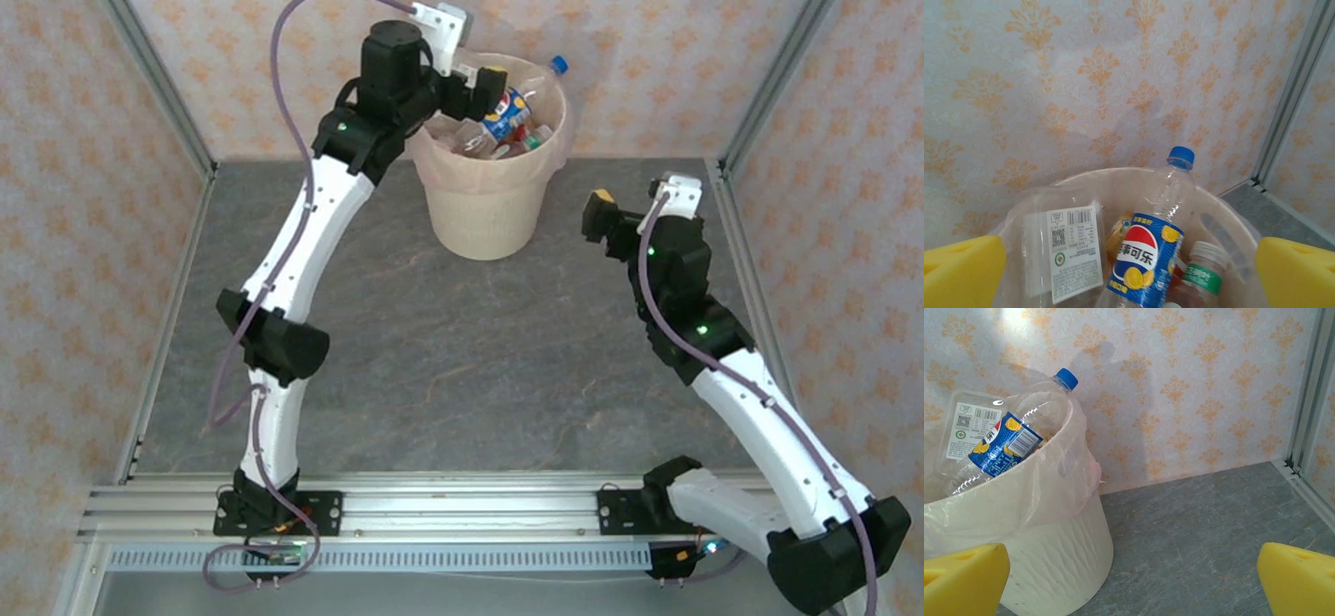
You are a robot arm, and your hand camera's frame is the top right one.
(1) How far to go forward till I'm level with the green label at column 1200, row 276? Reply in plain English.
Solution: 0.114 m from the fingertips.
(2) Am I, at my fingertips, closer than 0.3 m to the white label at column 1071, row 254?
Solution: Yes
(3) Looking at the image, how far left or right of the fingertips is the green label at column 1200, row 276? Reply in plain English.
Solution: 0.076 m to the right, roughly.
